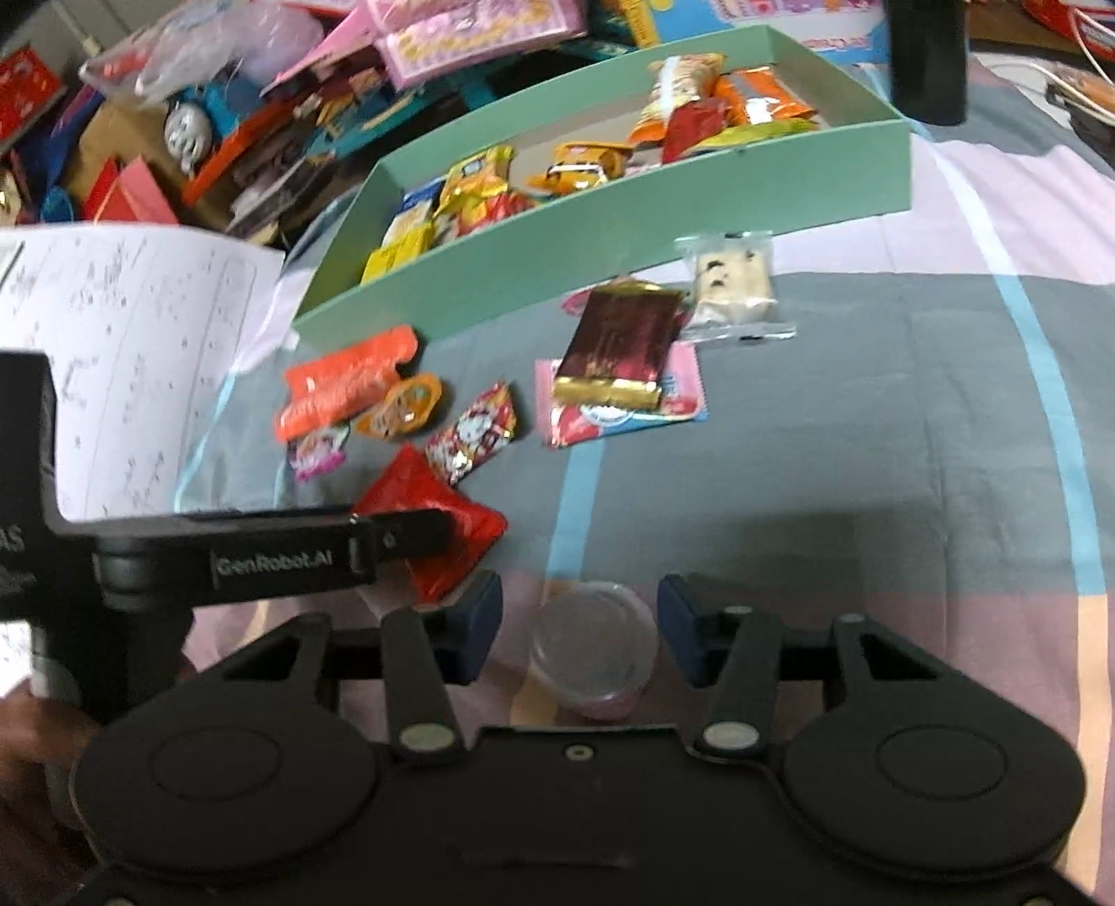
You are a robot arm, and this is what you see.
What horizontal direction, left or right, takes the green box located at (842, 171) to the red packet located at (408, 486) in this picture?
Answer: left
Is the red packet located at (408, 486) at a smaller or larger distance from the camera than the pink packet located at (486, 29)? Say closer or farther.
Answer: closer
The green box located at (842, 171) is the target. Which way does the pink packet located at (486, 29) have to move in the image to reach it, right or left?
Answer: right
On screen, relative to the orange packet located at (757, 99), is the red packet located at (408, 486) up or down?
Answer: down
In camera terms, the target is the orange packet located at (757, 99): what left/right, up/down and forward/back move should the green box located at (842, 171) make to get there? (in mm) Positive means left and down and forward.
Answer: 6, -111, 80
